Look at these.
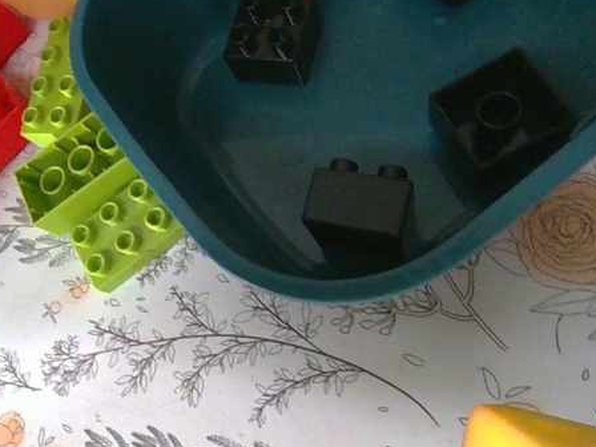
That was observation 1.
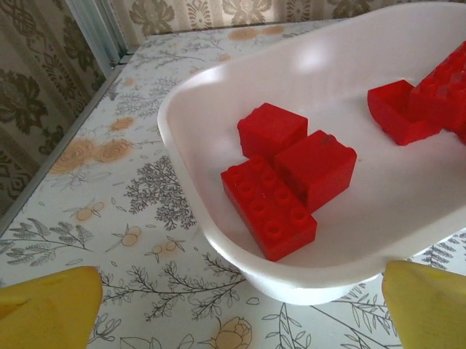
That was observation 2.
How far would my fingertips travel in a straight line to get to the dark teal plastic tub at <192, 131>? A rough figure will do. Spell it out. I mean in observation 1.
sixteen centimetres
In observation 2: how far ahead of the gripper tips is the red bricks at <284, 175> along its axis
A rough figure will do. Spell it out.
nine centimetres
